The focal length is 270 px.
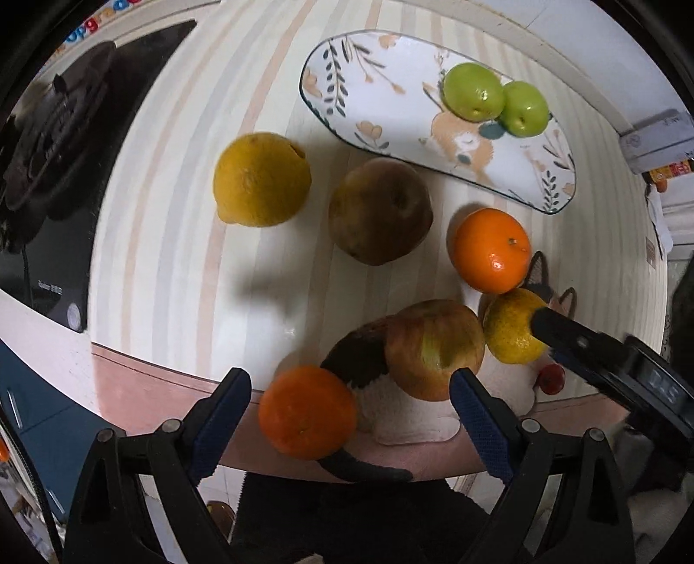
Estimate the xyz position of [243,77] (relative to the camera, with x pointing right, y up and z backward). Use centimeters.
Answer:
(-9.8, 20.2, -17.2)

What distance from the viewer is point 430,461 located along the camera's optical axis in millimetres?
202

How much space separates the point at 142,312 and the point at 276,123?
7.50 inches

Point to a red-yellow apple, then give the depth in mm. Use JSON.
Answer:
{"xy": [433, 347], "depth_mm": 140}

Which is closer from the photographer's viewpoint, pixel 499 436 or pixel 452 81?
pixel 499 436

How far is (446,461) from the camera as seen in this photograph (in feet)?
0.67

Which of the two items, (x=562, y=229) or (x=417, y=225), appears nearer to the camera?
(x=417, y=225)

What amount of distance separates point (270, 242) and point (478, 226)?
0.472 feet

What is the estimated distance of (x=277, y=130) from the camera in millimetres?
178

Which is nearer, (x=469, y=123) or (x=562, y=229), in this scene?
(x=469, y=123)

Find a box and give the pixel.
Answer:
(654, 139)

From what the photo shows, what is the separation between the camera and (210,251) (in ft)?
0.58

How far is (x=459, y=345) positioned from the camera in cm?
14.0

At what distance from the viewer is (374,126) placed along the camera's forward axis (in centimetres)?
17.8

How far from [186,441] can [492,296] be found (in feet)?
0.74

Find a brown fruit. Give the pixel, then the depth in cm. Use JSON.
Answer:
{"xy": [379, 211], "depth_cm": 13.3}

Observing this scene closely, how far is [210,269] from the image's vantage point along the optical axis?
0.18 metres

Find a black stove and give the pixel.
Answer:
[65, 173]

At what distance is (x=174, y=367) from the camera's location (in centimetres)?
17.7

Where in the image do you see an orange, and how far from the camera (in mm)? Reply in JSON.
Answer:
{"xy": [308, 411], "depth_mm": 143}

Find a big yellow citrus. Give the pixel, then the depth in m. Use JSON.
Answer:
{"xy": [260, 180], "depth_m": 0.125}

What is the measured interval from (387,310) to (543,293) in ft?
0.53

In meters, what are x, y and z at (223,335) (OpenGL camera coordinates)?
(-0.093, -0.030, -0.181)
